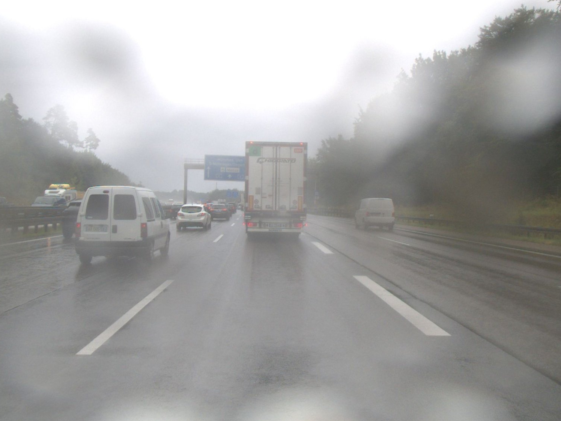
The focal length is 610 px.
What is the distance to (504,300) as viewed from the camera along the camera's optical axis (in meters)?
10.2

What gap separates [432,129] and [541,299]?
62911 mm

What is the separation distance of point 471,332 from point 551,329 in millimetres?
1146

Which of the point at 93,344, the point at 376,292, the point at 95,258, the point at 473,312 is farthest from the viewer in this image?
the point at 95,258

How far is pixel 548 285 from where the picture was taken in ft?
40.5

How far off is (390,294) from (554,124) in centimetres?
3887

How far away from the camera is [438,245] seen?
2389 centimetres

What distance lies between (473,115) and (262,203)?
1397 inches

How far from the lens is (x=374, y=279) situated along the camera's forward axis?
12.7 m

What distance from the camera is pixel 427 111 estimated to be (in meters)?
68.2

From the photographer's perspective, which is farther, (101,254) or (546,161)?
(546,161)

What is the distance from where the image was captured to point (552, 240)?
1178 inches

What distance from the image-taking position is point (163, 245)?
55.6 ft

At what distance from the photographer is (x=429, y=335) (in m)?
7.33

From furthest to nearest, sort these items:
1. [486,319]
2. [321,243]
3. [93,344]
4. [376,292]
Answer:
[321,243], [376,292], [486,319], [93,344]

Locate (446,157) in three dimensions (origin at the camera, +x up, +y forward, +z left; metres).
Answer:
(5.87, 70.96, -19.46)

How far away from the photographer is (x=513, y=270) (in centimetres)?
1475

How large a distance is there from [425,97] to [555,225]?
47.0 metres

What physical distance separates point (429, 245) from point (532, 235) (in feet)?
40.0

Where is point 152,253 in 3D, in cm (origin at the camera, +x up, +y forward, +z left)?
(-98, 1467, 310)

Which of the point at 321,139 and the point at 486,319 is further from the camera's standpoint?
the point at 321,139

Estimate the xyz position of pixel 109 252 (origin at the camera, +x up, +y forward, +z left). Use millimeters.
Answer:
(-938, 14305, 4035)

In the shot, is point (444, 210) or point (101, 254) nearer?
point (101, 254)
